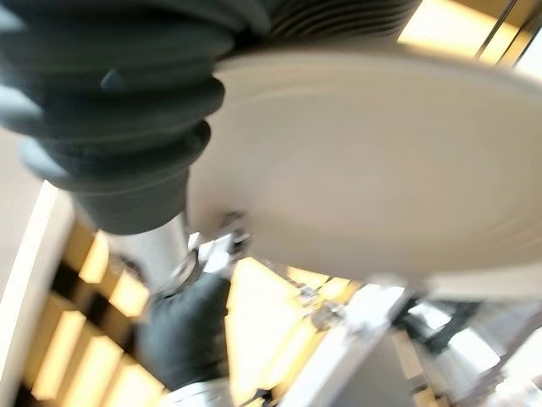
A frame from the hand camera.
[INFO] the point at x=471, y=151 distance to camera: 9.1 centimeters
[INFO] range to the point at x=436, y=142: 9.1 centimeters
[INFO] the point at x=114, y=85 to the point at x=471, y=151 dist: 10.9 centimeters
[INFO] lens-to-point at x=304, y=35 distance: 8.4 centimeters
[INFO] the point at x=404, y=109 distance from lens: 7.6 centimeters
[INFO] the point at x=29, y=121 depth (from camera): 6.1 centimeters
